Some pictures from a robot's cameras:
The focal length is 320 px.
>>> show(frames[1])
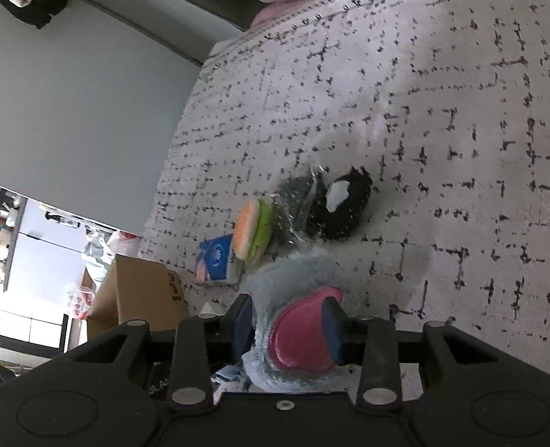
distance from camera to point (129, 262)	39 cm
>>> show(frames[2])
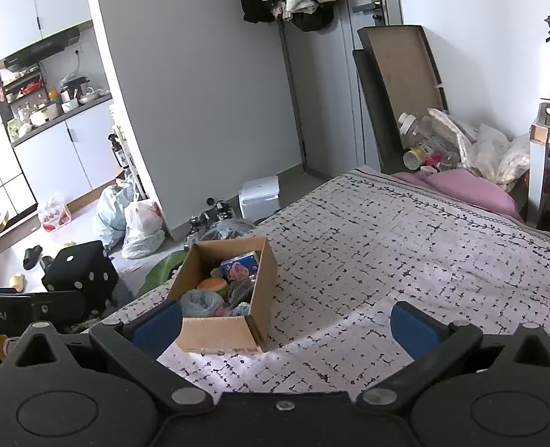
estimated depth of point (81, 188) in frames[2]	230 cm
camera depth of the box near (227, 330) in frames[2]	45 cm
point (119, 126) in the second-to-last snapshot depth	130 cm
